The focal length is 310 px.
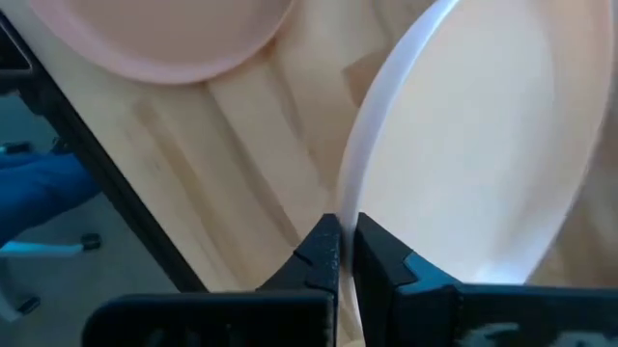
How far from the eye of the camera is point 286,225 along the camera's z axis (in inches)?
9.99

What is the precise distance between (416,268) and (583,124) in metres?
0.179

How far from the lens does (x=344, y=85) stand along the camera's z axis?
225 mm

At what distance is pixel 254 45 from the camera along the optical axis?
207 millimetres

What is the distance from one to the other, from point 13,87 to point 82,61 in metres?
0.043

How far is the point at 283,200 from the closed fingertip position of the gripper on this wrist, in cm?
14.3

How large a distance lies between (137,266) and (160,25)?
4.049 ft

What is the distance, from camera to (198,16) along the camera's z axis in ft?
0.687

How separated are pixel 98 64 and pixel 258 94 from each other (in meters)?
0.108

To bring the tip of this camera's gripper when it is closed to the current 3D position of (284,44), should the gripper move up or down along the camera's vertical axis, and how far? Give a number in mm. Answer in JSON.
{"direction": "up", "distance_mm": 109}

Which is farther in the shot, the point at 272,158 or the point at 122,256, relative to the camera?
the point at 122,256

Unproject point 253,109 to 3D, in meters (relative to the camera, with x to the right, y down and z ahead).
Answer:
(-0.045, -0.048, 0.228)

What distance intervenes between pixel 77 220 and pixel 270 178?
1.253 meters

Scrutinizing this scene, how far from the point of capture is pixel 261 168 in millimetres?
240

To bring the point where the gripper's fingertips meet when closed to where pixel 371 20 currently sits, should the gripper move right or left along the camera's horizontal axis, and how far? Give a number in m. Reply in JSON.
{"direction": "right", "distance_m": 0.028}

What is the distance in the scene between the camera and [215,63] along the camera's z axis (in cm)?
21.6

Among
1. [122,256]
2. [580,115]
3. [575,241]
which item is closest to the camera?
[580,115]

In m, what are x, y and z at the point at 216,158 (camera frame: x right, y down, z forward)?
(-0.075, -0.012, 0.238)

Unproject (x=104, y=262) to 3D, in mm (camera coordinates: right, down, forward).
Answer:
(-813, 341, 1195)

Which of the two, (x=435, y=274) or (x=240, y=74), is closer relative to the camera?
(x=435, y=274)

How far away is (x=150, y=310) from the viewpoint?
0.115ft

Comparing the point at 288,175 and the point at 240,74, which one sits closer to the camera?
the point at 240,74

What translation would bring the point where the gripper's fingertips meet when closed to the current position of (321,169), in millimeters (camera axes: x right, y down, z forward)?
(-6, -23, 133)

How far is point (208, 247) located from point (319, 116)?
14.0 cm

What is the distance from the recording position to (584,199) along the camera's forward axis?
253 millimetres

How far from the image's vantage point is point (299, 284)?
0.061 meters

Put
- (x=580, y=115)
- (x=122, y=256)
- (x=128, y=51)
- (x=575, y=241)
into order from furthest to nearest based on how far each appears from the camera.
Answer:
(x=122, y=256)
(x=575, y=241)
(x=128, y=51)
(x=580, y=115)
